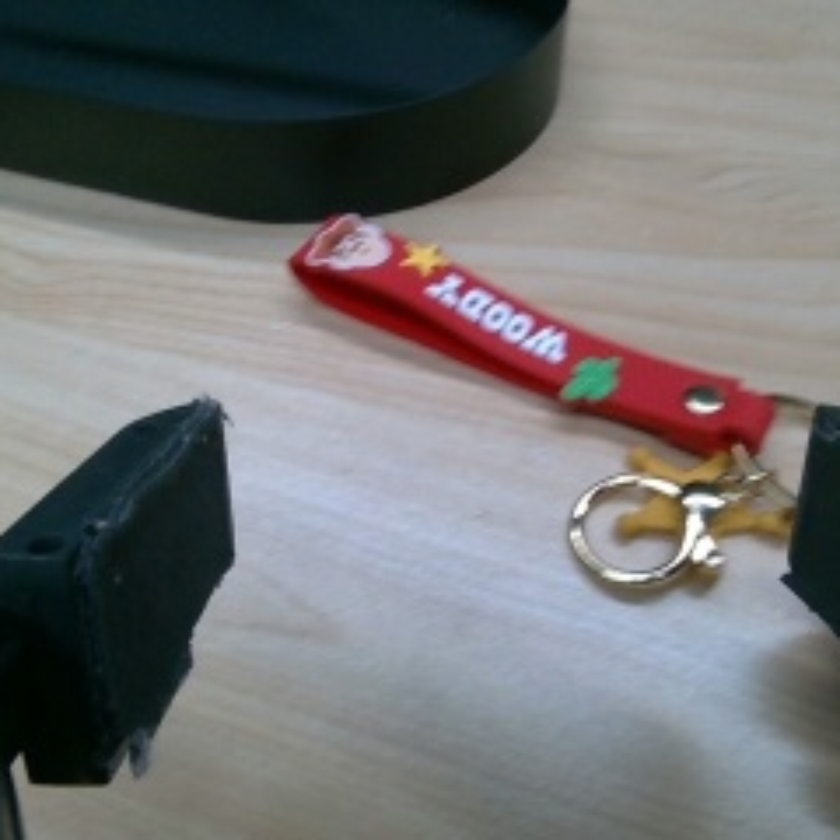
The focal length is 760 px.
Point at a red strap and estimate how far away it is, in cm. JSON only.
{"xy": [386, 278], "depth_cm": 16.5}
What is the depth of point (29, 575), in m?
0.064
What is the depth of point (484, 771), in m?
0.117
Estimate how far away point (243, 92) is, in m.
0.236
